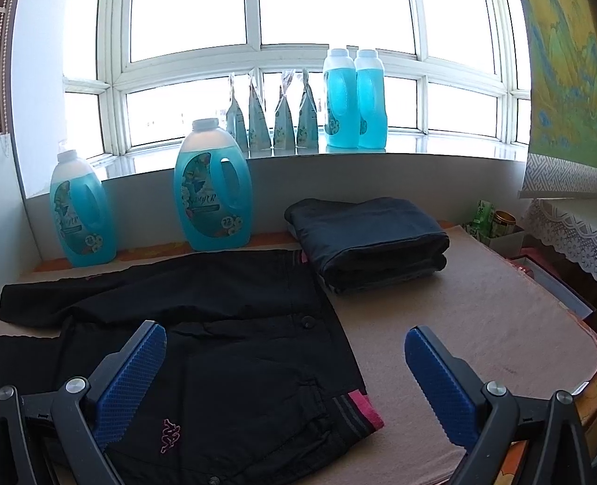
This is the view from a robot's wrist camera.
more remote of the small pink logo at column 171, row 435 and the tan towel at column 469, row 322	The tan towel.
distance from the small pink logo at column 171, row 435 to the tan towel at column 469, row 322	413 mm.
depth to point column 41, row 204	544 mm.
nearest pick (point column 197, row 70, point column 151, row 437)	Point column 151, row 437.
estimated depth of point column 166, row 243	663 mm.
